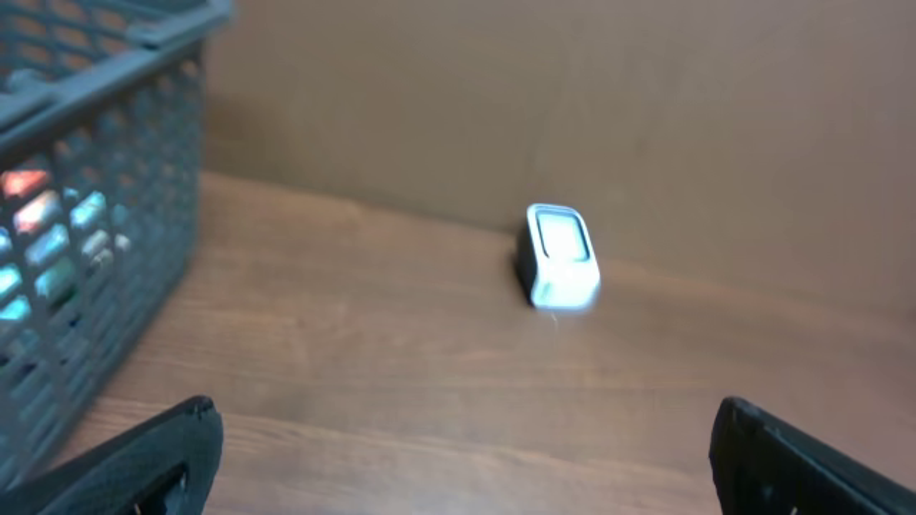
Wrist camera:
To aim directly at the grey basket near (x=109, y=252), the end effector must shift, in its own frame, down.
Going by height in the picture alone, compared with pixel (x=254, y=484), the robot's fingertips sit higher.
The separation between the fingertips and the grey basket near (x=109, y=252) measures 0.33m.
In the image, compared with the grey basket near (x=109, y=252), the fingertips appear lower.
